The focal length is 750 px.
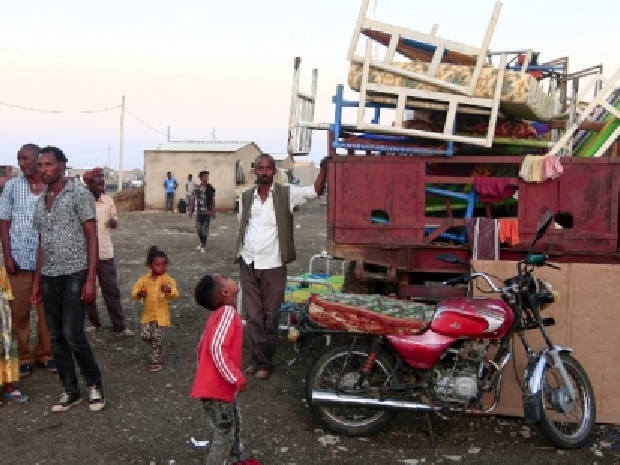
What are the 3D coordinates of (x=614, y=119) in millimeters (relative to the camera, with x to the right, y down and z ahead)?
(2499, -930, 6128)

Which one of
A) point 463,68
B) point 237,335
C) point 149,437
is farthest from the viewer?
point 463,68

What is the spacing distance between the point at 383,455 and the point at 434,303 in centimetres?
127

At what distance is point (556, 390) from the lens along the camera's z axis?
4863 millimetres

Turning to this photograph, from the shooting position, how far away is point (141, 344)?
7.56m

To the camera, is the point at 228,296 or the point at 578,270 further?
the point at 578,270

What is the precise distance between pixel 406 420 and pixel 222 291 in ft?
6.03

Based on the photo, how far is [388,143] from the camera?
624 centimetres

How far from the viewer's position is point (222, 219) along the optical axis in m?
27.1

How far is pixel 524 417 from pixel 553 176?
1825 millimetres

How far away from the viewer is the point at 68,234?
212 inches

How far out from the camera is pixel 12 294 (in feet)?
20.2

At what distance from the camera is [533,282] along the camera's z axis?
4858 mm

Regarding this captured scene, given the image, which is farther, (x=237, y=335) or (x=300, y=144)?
(x=300, y=144)

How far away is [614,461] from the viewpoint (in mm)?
4614

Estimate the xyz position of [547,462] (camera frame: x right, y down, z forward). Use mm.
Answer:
(1451, 1409, 4585)

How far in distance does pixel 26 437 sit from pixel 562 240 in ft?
13.5

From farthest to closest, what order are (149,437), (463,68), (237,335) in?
(463,68), (149,437), (237,335)

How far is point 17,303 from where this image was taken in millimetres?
6359

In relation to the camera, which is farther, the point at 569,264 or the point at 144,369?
the point at 144,369

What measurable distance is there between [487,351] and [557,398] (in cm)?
53

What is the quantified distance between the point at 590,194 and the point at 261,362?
117 inches

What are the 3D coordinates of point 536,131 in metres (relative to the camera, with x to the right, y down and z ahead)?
(2.00, -0.89, 6.60)
